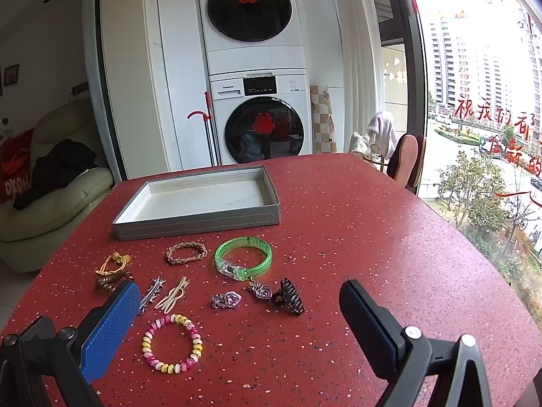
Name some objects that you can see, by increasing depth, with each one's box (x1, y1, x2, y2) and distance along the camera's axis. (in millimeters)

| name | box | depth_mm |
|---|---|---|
| colorful beaded bracelet | [142, 314, 203, 374] | 221 |
| black hair claw clip | [271, 278, 305, 315] | 224 |
| brown coiled hair tie | [95, 270, 134, 294] | 271 |
| silver hair clip | [138, 277, 165, 315] | 272 |
| green bracelet | [215, 237, 272, 281] | 288 |
| yellow hair tie | [95, 252, 132, 276] | 321 |
| gray rectangular box | [112, 166, 280, 241] | 477 |
| white washing machine | [211, 69, 312, 164] | 1341 |

